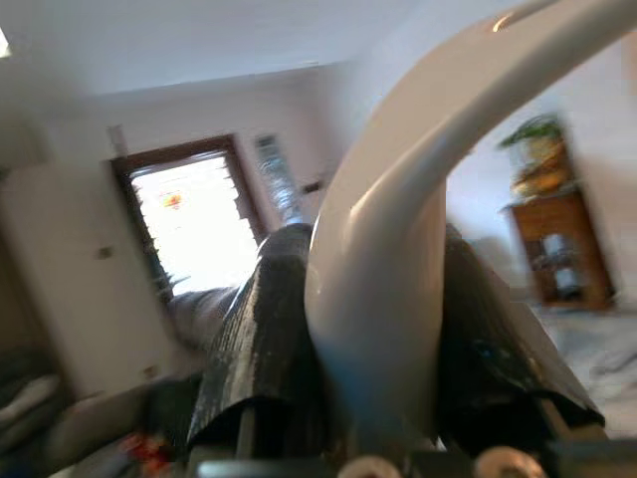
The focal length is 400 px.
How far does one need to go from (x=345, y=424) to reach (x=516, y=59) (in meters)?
0.071

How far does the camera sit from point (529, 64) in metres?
0.074

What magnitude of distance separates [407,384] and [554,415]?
0.037 meters

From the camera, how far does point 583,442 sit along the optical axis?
2.90 inches

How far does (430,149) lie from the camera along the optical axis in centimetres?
7.8

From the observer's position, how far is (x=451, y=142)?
0.078m

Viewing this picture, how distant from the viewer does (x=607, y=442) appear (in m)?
0.073

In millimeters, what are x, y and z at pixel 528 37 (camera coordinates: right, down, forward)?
(39, -37, 76)

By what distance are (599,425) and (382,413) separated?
47mm

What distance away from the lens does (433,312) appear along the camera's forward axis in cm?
6.2

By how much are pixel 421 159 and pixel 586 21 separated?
1.44 inches

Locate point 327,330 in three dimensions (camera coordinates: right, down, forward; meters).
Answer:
(0.001, 0.014, 0.060)

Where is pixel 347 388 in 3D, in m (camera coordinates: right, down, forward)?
(0.005, 0.024, 0.062)

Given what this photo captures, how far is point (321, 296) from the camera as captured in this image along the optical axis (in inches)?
2.39

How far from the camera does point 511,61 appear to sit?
0.247 feet

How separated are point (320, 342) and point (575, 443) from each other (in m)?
0.053

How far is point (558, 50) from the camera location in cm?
7.3

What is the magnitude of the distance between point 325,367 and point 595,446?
53 millimetres
